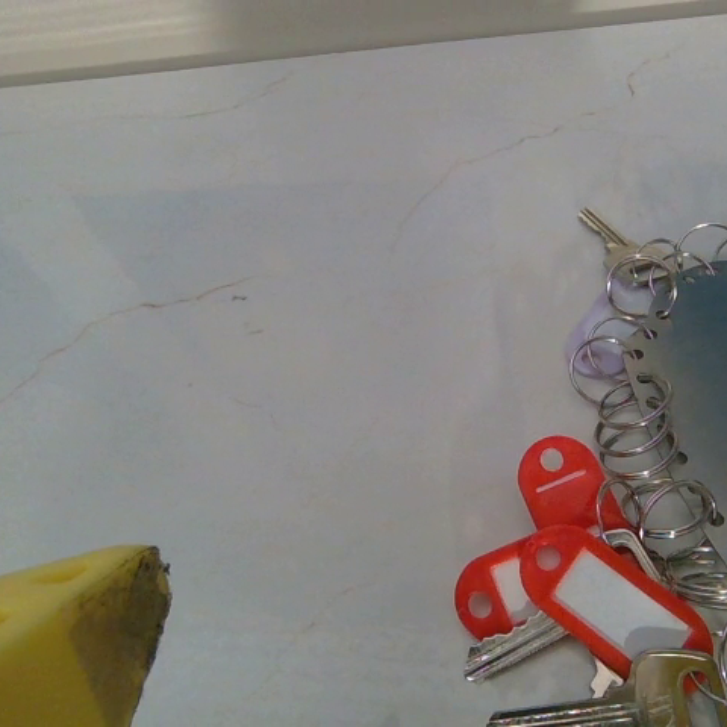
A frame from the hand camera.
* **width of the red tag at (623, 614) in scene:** 2.1 centimeters.
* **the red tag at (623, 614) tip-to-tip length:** 3.8 centimeters.
